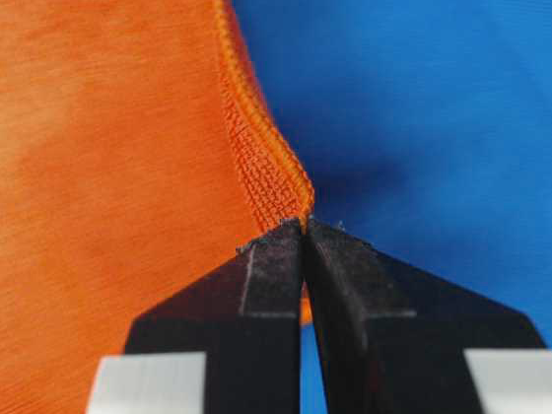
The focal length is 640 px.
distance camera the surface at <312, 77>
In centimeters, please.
21.4 cm
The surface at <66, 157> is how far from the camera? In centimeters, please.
19.2 cm
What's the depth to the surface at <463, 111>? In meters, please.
0.209 m
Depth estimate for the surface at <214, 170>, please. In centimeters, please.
19.5 cm
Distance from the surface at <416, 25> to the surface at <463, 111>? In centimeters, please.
3.3 cm
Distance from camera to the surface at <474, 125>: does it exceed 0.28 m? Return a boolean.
false
